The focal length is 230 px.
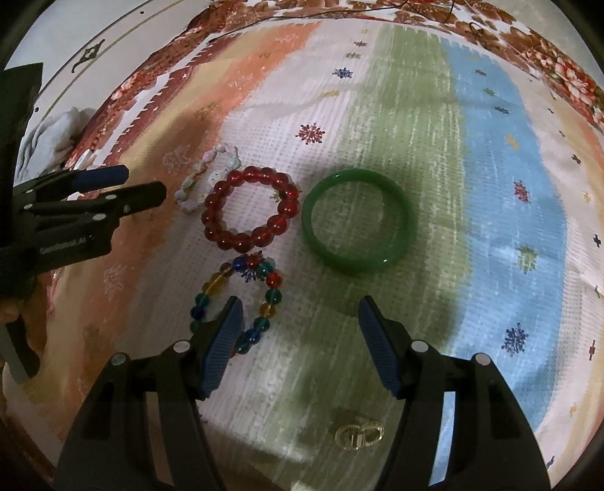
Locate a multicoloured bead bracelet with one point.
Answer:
[241,298]

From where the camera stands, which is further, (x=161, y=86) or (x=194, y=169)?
(x=161, y=86)

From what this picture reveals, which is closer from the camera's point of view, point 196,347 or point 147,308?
point 196,347

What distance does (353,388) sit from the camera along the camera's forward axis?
11.0cm

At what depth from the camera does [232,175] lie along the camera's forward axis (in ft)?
0.57

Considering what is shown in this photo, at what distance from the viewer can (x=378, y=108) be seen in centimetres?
17.9

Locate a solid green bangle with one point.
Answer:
(356,221)

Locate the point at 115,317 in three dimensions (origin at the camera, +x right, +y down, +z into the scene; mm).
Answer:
(-163, 63, 146)

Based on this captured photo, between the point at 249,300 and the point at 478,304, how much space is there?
14.5 centimetres

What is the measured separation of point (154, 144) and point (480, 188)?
13.46 inches

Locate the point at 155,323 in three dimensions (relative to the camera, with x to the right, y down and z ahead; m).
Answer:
(-0.110, 0.059, 0.141)

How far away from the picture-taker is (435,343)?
0.11 metres

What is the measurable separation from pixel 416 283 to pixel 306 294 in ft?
0.22

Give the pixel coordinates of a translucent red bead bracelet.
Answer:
(249, 209)

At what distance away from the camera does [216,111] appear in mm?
217

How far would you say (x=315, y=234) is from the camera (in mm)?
147

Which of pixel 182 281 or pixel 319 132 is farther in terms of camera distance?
pixel 319 132

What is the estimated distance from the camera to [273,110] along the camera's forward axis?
0.647ft

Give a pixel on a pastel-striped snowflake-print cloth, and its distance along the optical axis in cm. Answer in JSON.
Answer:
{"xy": [490, 189], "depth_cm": 13.2}

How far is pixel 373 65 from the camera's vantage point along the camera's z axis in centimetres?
20.9

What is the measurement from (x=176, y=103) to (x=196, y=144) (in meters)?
0.14
